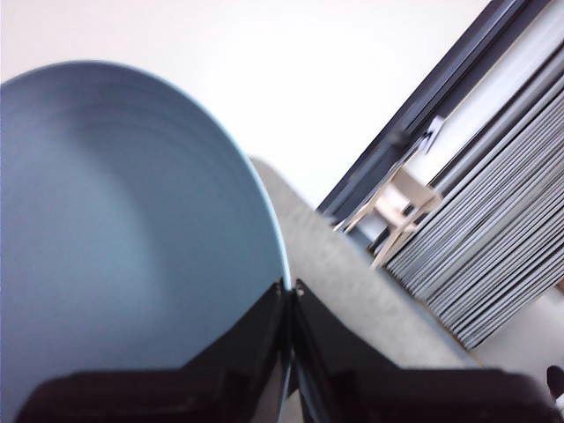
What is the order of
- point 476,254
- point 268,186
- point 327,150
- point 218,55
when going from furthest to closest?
point 476,254 > point 327,150 > point 268,186 > point 218,55

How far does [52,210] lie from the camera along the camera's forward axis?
177 mm

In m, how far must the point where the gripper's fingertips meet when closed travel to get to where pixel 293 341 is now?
0.019

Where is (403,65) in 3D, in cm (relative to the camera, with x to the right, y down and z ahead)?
(32.7, -41.9, 115.0)

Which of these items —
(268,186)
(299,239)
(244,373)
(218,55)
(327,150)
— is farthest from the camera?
(327,150)

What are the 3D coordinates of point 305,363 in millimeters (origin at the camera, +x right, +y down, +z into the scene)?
(4, 37, 98)

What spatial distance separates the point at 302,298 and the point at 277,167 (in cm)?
98.3

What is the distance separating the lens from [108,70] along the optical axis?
15.5cm

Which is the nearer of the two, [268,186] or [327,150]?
[268,186]

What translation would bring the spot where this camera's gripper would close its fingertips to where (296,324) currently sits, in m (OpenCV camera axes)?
(0.002, 0.004, -0.024)

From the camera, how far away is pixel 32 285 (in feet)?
0.577

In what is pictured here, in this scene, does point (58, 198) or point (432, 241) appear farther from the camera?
point (432, 241)

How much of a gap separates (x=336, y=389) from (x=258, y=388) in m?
0.021

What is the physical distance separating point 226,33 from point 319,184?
2.504 ft

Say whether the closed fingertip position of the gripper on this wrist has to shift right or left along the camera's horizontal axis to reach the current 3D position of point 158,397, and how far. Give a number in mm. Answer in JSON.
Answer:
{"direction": "left", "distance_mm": 17}

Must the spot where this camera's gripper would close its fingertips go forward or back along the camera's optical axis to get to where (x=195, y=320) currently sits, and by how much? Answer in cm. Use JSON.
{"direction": "forward", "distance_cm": 3.6}

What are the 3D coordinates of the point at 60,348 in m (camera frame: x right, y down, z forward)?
(-0.098, 0.059, 0.173)

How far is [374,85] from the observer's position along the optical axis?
1.126m

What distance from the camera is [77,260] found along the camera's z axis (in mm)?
178

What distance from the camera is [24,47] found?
0.468m

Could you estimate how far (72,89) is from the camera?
0.532 ft

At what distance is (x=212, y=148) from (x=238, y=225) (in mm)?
32

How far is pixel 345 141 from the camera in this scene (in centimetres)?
125.5

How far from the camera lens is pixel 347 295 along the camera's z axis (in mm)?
756

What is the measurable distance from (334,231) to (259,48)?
461 mm

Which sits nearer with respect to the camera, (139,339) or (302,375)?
(302,375)

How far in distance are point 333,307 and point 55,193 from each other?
567 mm
